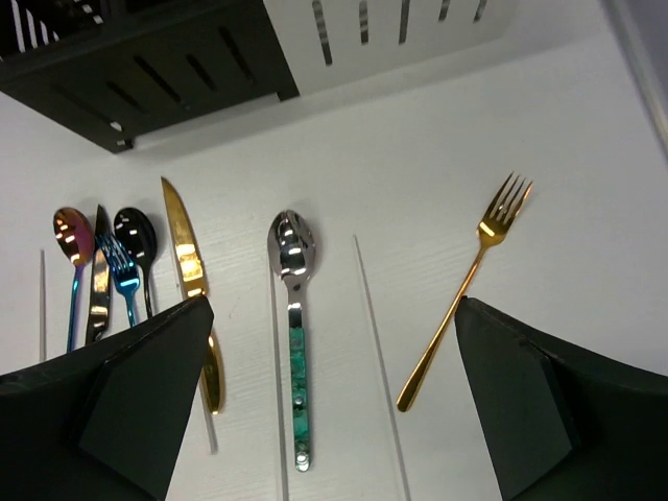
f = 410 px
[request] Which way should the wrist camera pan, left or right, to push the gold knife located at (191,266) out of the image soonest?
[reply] right
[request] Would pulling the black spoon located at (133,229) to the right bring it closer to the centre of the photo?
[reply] yes
